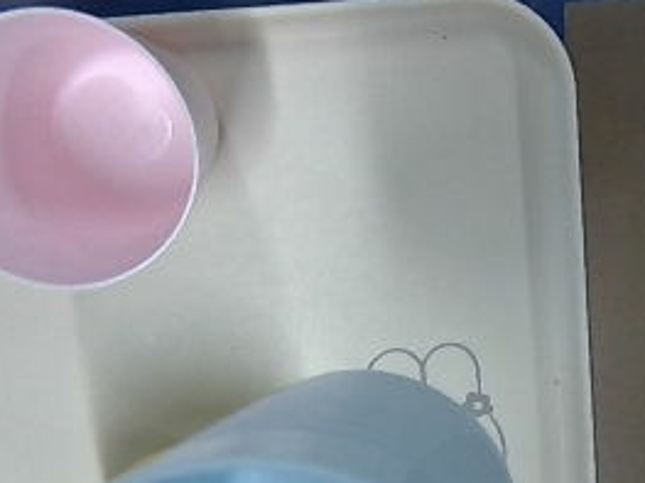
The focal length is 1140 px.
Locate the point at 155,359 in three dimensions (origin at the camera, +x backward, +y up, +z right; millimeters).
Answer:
(-414, -42, -58)

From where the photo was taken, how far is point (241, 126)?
394 mm

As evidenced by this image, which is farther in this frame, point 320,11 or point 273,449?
point 320,11

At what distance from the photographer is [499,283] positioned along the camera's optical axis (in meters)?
0.396

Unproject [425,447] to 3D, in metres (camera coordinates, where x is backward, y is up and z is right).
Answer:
(-0.185, -0.034, 0.017)

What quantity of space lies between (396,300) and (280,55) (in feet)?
0.305

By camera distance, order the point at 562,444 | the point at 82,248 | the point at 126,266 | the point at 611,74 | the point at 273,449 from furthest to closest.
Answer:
the point at 562,444 > the point at 611,74 > the point at 82,248 > the point at 126,266 > the point at 273,449

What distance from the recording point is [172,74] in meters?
0.325

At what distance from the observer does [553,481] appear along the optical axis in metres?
0.407

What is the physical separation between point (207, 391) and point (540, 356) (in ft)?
0.394

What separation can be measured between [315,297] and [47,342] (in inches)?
3.75

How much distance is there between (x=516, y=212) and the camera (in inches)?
15.37

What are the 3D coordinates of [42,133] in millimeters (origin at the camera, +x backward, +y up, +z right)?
(-383, 34, -89)

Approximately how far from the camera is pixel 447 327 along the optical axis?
40.1 centimetres

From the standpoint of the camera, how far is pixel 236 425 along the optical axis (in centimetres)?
19.2

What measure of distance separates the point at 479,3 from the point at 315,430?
231 mm

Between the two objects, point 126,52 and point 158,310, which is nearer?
point 126,52

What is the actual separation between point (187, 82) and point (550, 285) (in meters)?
0.143

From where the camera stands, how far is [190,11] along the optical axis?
0.391 metres

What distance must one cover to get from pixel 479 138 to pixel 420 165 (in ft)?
0.073

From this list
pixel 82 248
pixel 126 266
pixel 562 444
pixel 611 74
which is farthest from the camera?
pixel 562 444

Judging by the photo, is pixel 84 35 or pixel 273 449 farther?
pixel 84 35

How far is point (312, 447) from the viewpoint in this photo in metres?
0.162
